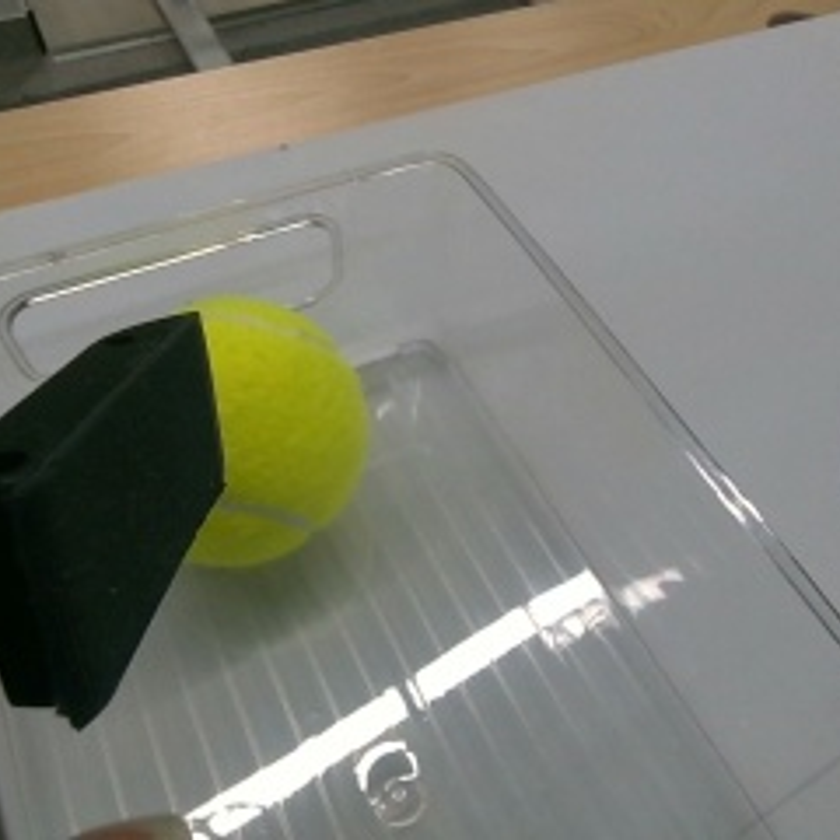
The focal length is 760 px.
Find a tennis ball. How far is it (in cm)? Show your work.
Location: (288, 390)
Edge pixels: (278, 306), (278, 554)
Span in the image = 554 - 306 = 248 px
Actual span ~ 6.0 cm
Depth = focal length * actual span / span in the image = 760 * 6.0 / 248 = 18.4 cm
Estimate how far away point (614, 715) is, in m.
0.196
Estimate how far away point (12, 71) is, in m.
1.418
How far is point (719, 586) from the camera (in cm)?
22.1
